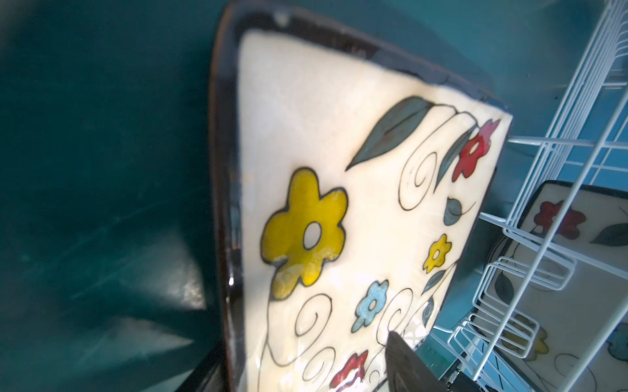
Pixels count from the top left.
camera-to-point x=282, y=338 distance ... 9.9 cm
farther target (point x=445, y=152, point x=201, y=292) ... Point x=445, y=152
point x=528, y=169 camera range ... 26.8 cm
point x=209, y=269–point x=528, y=169 distance ... 36.3 cm
less depth (point x=357, y=234 vs point x=209, y=269) ... Point x=209, y=269
